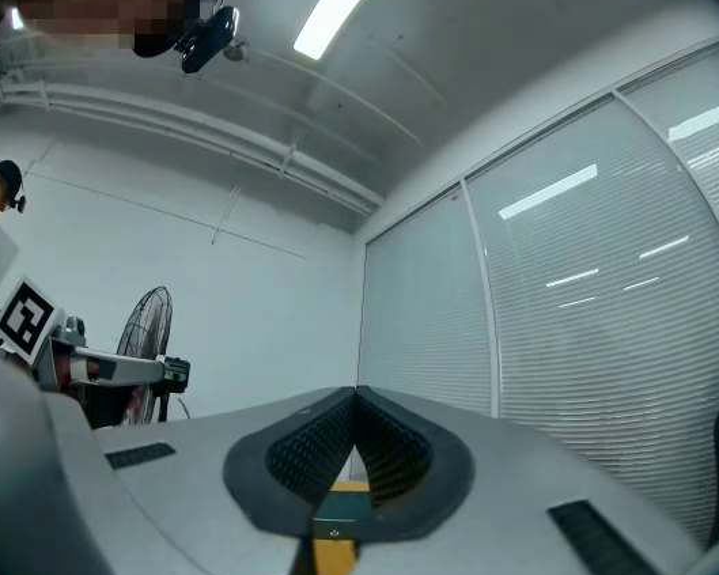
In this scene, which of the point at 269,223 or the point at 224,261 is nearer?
the point at 224,261

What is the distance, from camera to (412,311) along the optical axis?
135.6 cm

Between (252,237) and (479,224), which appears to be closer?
(479,224)

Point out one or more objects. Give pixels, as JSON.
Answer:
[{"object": "dark green box", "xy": [335, 529]}]

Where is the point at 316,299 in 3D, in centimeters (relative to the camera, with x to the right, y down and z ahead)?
(-40.8, 11.5, 189.0)

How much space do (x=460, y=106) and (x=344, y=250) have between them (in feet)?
6.044

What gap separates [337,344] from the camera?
1817 mm

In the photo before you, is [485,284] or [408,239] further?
[408,239]

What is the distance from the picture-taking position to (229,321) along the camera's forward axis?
1441mm

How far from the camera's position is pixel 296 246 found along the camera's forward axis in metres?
1.988

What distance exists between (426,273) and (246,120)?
2.600 metres

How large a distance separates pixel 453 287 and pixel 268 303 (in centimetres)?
142.6

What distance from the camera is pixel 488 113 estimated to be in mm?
1090

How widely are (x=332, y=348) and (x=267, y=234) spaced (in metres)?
1.254

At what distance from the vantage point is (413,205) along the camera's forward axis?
1575 mm

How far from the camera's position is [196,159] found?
5.345 ft

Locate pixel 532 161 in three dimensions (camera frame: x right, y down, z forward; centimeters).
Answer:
(95.4, -69.7, 82.5)

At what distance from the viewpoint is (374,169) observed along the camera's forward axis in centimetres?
243.5
